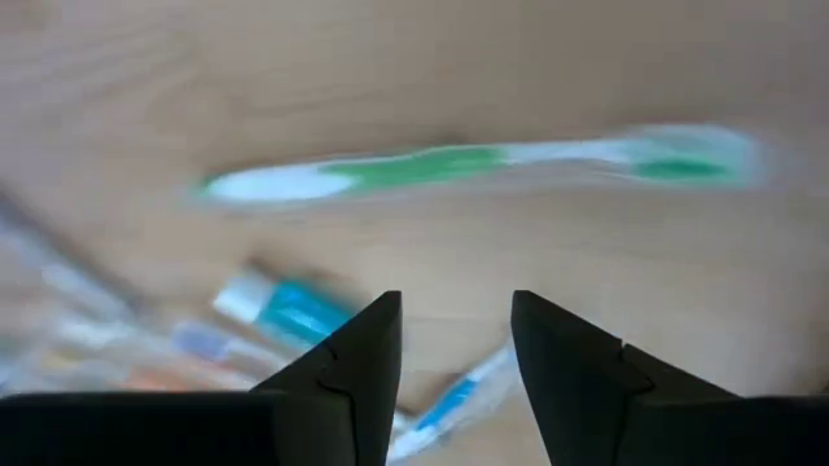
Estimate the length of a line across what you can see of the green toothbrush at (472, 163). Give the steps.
Actual span ~ 17.9 cm
Endpoints: (230, 172), (754, 154)
Span in pixels = sqrt((754 - 230)**2 + (172 - 154)**2) = 524 px
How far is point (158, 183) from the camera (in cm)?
17.7
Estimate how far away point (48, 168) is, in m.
0.183
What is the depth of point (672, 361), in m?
0.198
